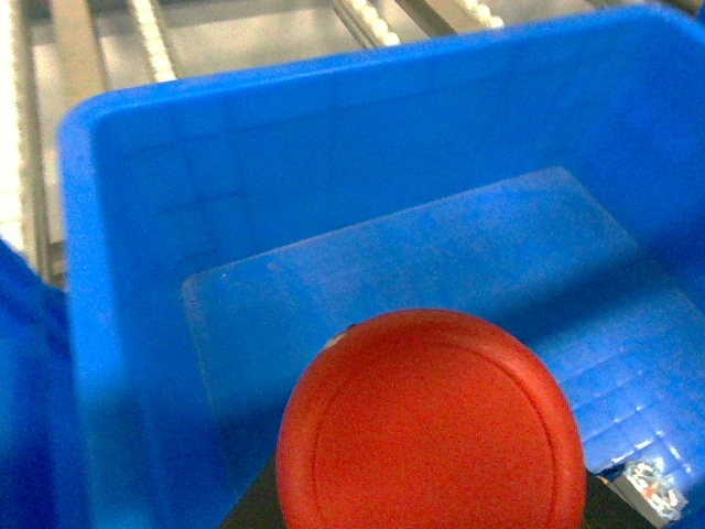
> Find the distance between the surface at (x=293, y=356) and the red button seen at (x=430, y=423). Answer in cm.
about 26.5 centimetres
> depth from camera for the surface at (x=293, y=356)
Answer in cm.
about 31.9 centimetres
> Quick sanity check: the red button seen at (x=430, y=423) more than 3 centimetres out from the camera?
yes
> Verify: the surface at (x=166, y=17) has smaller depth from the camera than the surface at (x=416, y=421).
no
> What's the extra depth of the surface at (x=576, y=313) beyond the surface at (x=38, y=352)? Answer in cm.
about 15.8 centimetres
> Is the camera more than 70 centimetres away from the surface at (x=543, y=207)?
no
